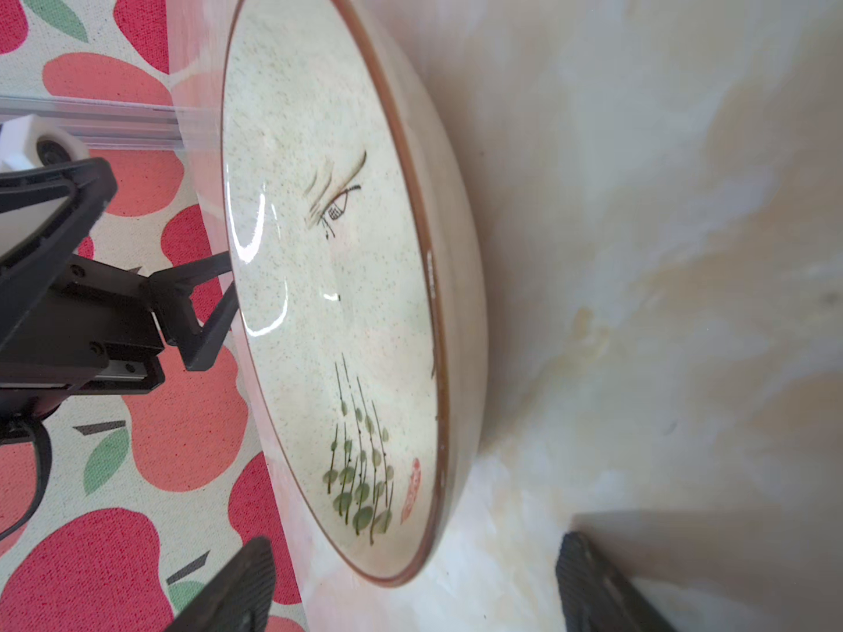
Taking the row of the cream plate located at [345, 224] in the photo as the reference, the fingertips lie below it.
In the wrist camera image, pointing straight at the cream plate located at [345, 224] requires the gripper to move up.
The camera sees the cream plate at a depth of 5.7in.
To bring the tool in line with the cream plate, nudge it left.
